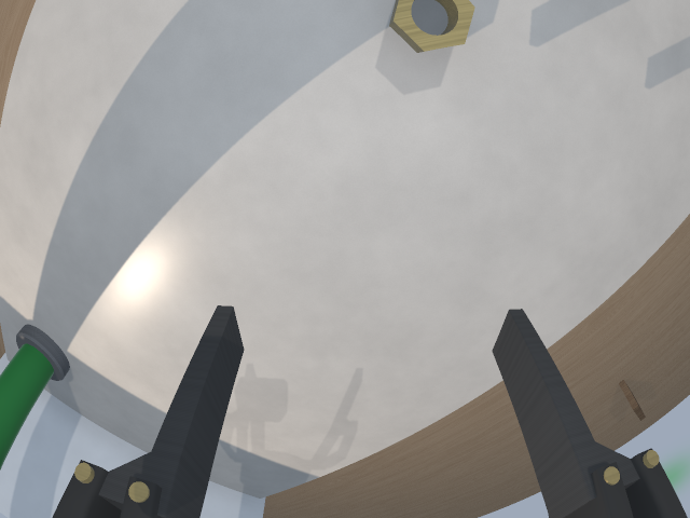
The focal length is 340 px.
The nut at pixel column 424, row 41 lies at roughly 14.3 cm from the camera.
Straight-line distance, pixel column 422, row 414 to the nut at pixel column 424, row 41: 34.8 cm.
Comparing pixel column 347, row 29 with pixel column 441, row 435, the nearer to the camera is pixel column 347, row 29.
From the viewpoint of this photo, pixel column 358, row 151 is 19.6 cm away.
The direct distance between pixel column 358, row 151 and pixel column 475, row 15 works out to 11.0 cm.
